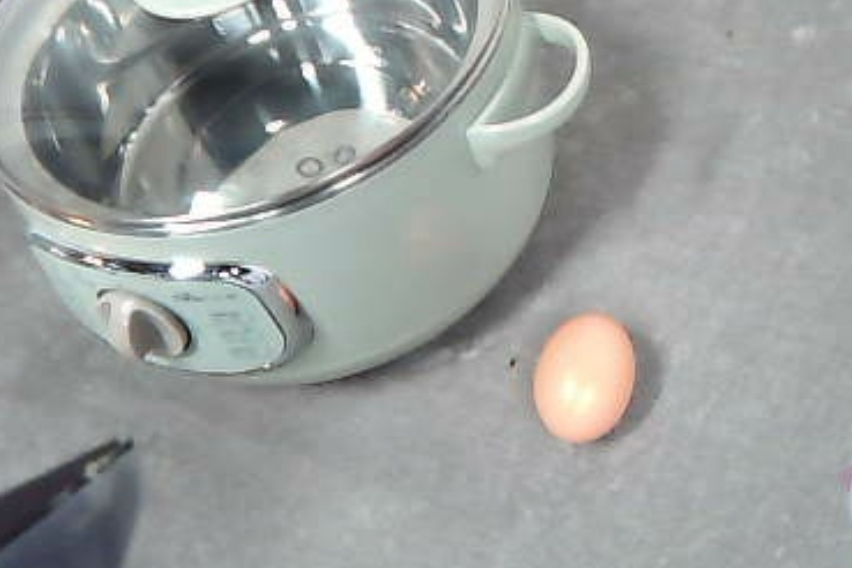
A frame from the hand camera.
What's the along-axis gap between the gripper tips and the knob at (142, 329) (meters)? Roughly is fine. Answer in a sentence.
The gripper's remaining advance to be level with the knob at (142, 329) is 0.27 m.
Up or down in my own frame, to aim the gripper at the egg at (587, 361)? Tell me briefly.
The gripper should go down.
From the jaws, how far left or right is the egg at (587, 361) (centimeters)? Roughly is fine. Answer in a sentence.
Laterally, the egg at (587, 361) lies away from the gripper tips by 3 cm right.
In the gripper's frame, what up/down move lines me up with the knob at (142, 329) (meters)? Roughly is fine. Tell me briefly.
The gripper should go 0.10 m down.
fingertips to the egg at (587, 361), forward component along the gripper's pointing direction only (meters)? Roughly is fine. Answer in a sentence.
Measured along the approach axis, the fingertips are short of the egg at (587, 361) by 0.28 m.
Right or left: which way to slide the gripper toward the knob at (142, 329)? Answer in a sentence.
In the photo, the knob at (142, 329) is found to the left of the gripper.
